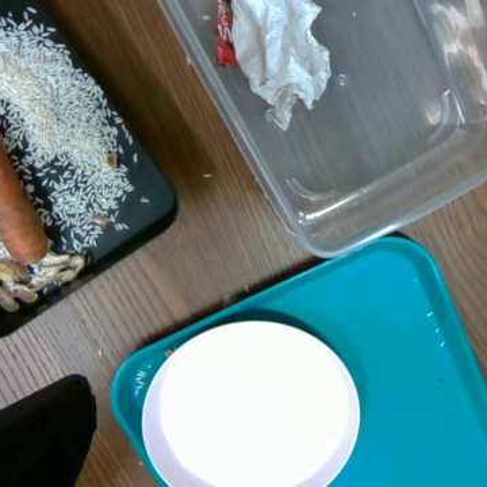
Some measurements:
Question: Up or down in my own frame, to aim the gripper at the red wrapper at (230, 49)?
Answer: Up.

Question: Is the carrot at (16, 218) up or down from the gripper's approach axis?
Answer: Down.

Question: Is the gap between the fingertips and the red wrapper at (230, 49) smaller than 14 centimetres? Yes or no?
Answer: No.

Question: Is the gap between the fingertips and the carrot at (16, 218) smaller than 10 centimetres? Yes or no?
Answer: No.

